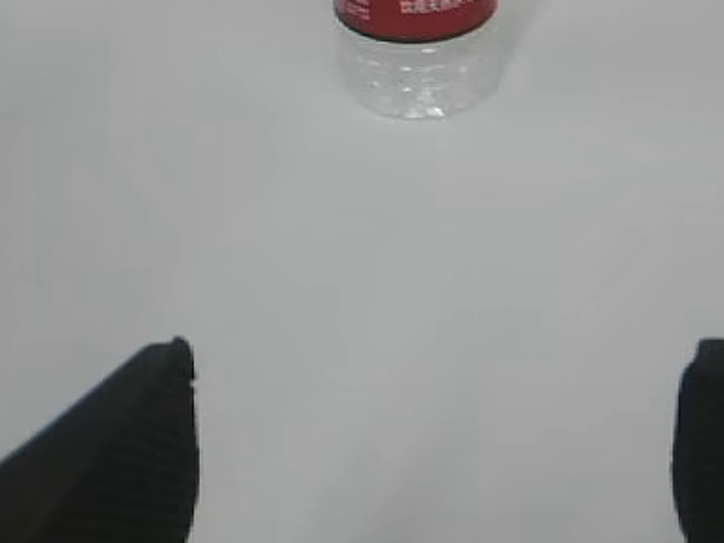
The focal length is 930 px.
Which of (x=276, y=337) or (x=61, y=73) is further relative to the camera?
(x=61, y=73)

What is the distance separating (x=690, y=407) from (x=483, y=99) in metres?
0.255

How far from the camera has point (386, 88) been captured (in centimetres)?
34.2

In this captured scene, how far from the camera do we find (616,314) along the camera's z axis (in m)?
0.273

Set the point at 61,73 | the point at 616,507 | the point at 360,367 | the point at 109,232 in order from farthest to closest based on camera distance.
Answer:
the point at 61,73 → the point at 109,232 → the point at 360,367 → the point at 616,507

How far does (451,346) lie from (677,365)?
0.063m

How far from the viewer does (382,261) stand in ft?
0.971

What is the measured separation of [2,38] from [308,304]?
8.45 inches

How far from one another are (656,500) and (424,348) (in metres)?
0.075

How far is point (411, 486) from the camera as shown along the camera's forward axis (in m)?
0.238

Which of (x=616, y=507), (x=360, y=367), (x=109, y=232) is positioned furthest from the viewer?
(x=109, y=232)

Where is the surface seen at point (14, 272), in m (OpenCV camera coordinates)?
(-0.107, 0.000, 0.303)

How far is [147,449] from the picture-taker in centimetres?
10.4

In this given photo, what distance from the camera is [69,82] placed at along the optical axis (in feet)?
1.248

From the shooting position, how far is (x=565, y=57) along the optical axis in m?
0.375

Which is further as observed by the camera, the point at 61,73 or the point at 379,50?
the point at 61,73

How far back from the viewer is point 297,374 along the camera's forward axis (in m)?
0.266

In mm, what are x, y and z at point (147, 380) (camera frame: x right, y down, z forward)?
(-23, 12, 107)

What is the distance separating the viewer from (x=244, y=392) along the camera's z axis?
0.863 ft

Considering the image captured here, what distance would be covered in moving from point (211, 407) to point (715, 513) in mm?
173

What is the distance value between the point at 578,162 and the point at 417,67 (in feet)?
0.222

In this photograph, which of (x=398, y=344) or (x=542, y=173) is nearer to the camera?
(x=398, y=344)

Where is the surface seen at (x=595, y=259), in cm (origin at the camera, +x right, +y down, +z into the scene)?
(7.4, -0.4, 29.0)
